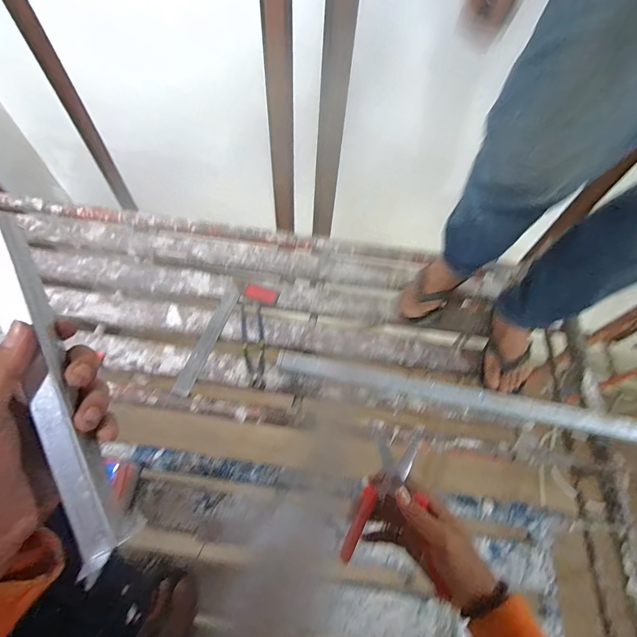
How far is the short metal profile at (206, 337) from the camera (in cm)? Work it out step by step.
Edge pixels: (235, 286), (178, 395)
True span ≈ 27.6 cm
Span in pixels = √((235 − 178)² + (395 − 286)²) = 123 px
Focal length ≈ 340 px
Depth = focal length × true span / span in pixels = 340 × 27.6 / 123 = 76.3 cm
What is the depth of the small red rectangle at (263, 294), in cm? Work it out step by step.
Edge pixels: (244, 288), (277, 300)
True span ≈ 8.5 cm
Span in pixels = √((277 − 244)² + (300 − 288)²) = 35 px
Depth = focal length × true span / span in pixels = 340 × 8.5 / 35 = 82.6 cm
